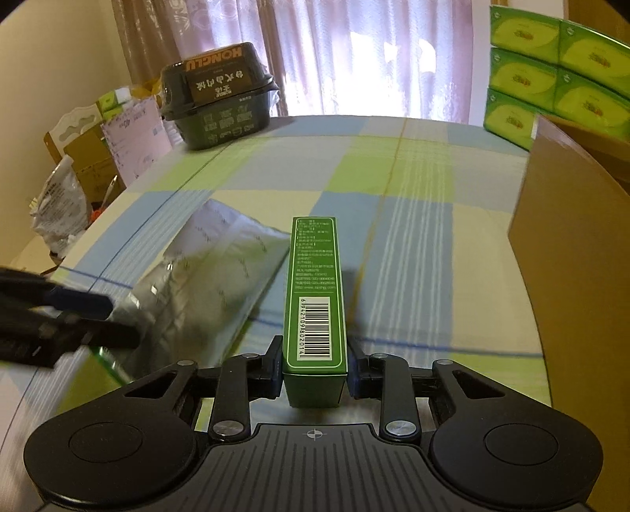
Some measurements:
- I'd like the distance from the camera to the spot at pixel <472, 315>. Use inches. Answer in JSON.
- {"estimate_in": 7.6}
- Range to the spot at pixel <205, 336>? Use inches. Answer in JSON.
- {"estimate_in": 7.3}
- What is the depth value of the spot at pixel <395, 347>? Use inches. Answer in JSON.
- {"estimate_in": 7.4}
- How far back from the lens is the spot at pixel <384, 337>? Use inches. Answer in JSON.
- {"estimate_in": 7.6}
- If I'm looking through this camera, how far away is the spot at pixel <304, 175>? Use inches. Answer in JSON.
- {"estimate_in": 14.0}
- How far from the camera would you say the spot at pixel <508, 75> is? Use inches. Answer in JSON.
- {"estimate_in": 12.3}
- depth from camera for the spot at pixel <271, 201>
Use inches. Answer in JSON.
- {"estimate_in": 12.8}
